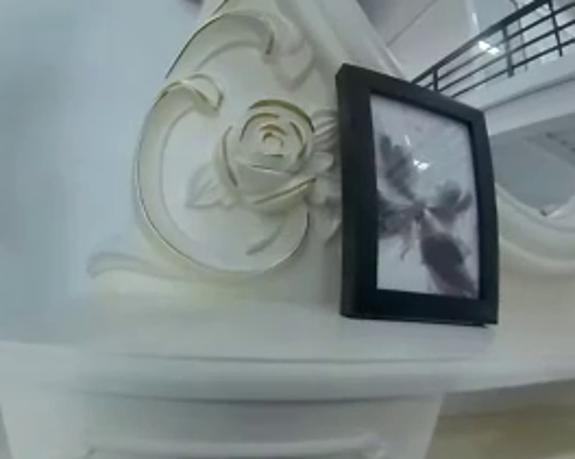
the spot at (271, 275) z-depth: 0.221 meters
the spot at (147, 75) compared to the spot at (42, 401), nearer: The spot at (42, 401)
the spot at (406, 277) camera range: 0.192 meters
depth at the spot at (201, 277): 0.209 meters
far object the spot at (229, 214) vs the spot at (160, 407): The spot at (229, 214)
